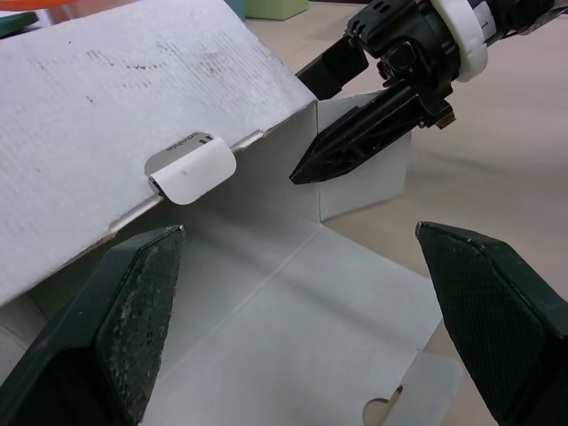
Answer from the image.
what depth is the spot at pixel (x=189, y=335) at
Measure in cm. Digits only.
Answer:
16.6
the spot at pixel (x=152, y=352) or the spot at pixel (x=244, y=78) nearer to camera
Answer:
spot at pixel (x=152, y=352)
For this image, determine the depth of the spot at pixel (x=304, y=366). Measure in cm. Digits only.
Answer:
15.0
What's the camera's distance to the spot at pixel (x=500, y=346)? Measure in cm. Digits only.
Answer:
6.6
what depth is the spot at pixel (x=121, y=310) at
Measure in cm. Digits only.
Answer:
6.1
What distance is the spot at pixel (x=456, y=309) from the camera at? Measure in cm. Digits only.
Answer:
8.1
